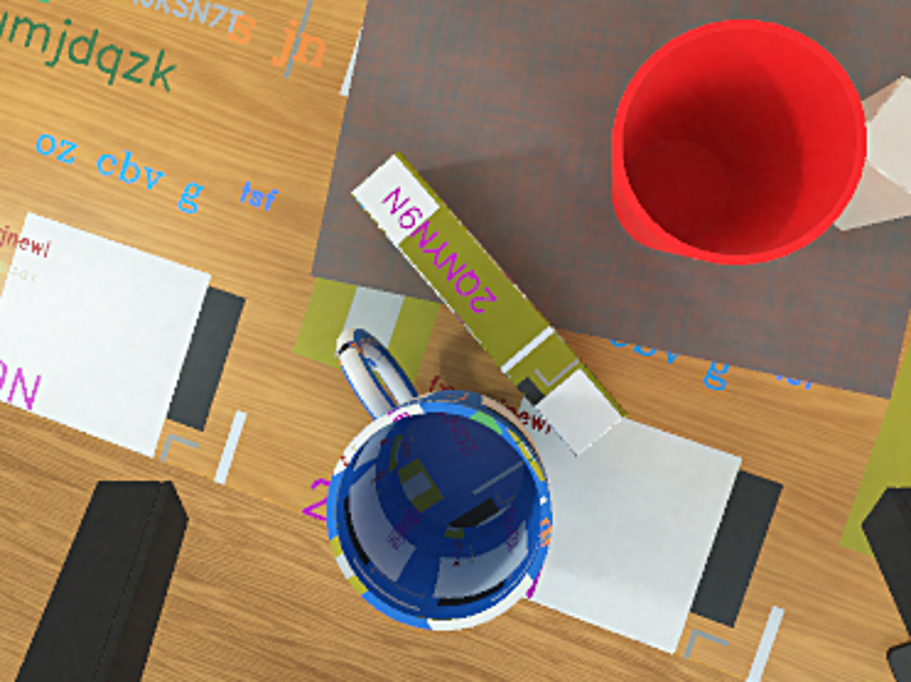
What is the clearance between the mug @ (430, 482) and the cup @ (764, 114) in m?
0.082 metres.

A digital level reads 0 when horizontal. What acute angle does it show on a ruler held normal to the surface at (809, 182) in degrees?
6 deg.

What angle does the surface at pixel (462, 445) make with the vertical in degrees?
90 deg.

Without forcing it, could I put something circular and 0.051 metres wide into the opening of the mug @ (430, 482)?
Yes.

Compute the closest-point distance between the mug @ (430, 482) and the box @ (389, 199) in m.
0.008 metres.

